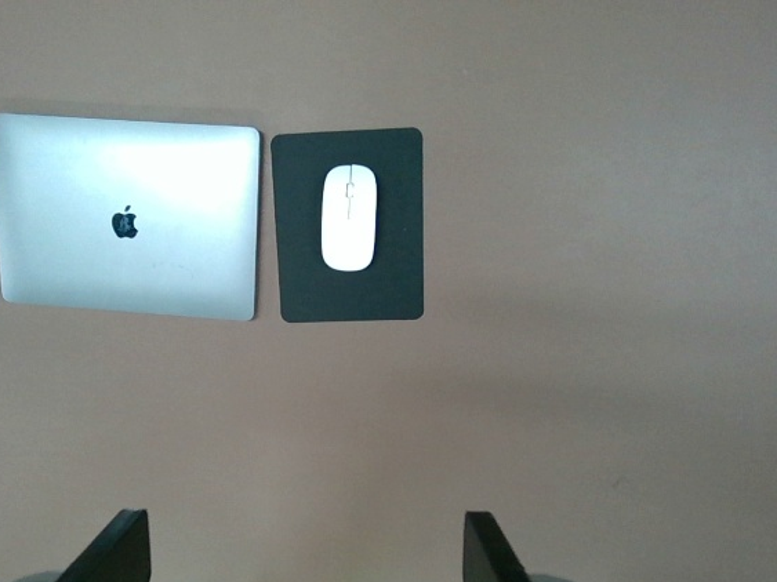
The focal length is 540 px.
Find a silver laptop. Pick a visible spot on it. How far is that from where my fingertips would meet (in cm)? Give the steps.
Where the fingertips would meet: at (306, 539), depth ≈ 16.4 cm
Silver laptop: at (122, 214), depth ≈ 60.4 cm
Forward = object depth − fingertip depth = 60.4 − 16.4 = 44.0 cm
Right of the fingertips ≈ -23.7 cm
Down from the fingertips ≈ -20.1 cm
Straight-line distance = √(forward² + right² + down²) = √(44.0² + (-23.7)² + (-20.1)²) = 53.9 cm
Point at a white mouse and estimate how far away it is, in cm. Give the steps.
Pixel: (349, 186)
Edges: (349, 164), (349, 271)
Size in pixels = 271 − 164 = 107 px
Real size ≈ 11.4 cm
Depth = focal length × real size / size in pixels = 540 × 11.4 / 107 = 57.5 cm
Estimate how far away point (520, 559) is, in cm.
67.7
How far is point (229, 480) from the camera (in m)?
0.68
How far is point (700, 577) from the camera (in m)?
0.67
